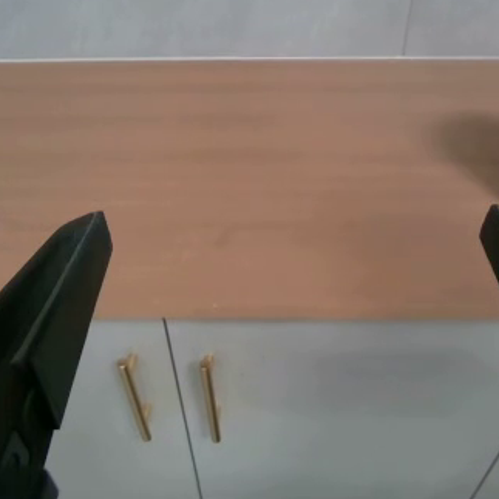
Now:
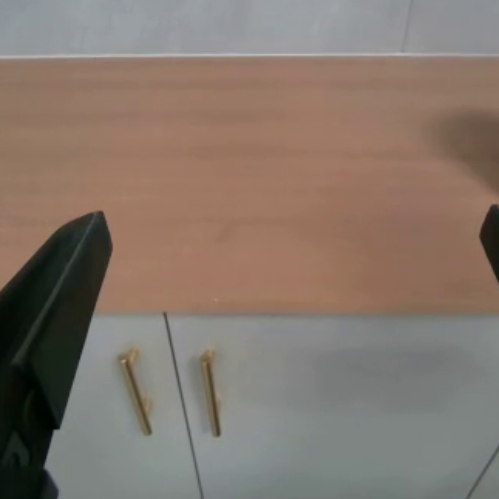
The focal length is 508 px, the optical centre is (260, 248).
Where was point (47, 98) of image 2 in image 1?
[46, 101]
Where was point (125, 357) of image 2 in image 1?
[124, 363]
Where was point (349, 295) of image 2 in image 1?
[350, 301]
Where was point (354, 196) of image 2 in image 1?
[354, 201]
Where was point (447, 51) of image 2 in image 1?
[447, 54]
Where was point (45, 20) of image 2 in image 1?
[44, 23]
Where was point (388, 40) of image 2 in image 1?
[388, 43]
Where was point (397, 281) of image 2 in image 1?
[398, 287]
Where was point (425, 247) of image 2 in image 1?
[426, 252]
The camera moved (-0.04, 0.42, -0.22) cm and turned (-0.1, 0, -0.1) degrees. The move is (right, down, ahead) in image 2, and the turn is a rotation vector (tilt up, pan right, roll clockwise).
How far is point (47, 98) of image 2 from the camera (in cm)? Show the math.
In image 1: (46, 101)
Lens distortion: small
Corrected for the turn = (46, 101) rotated by (0.1, 0, 0.1) degrees = (46, 100)
Parallax in y = 100 − 98 = 2 px, too small to triangulate
Estimated depth ≈ 76.6 cm
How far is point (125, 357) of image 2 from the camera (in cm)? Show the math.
In image 1: (124, 363)
Lens distortion: small
Corrected for the turn = (124, 363) rotated by (0.1, 0, 0.1) degrees = (124, 362)
Parallax in y = 362 − 357 = 5 px, too small to triangulate
Estimated depth ≈ 49.3 cm
